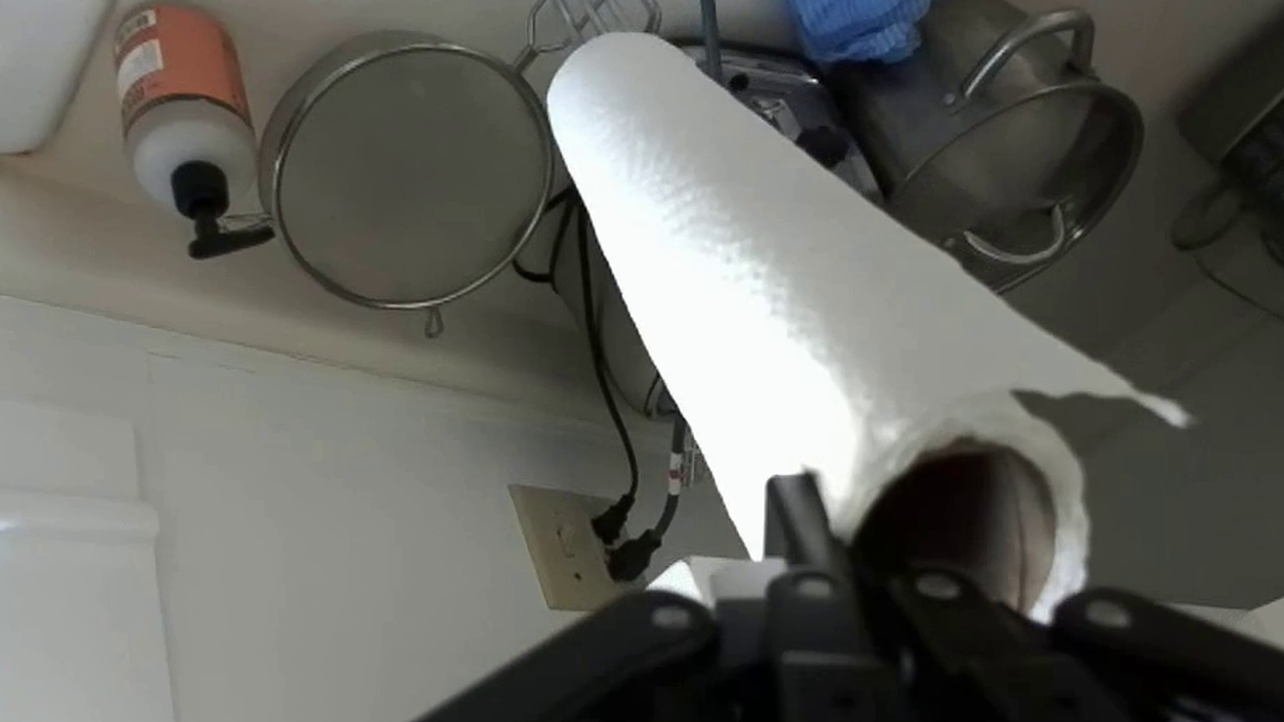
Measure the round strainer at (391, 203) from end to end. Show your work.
Real span ≈ 19.1 cm
Edge pixels: (351, 301), (456, 46)
Apparent span = √((456 − 351)² + (301 − 46)²) = 276 px
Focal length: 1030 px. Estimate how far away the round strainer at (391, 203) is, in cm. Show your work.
Depth = focal length × real span / apparent span = 1030 × 19.1 / 276 = 71.3 cm
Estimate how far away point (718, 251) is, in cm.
19.1
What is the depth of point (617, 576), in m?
0.831
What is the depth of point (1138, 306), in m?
1.371
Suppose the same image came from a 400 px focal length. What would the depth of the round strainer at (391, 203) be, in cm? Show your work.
Depth = focal length × real span / apparent span = 400 × 19.1 / 276 = 27.7 cm
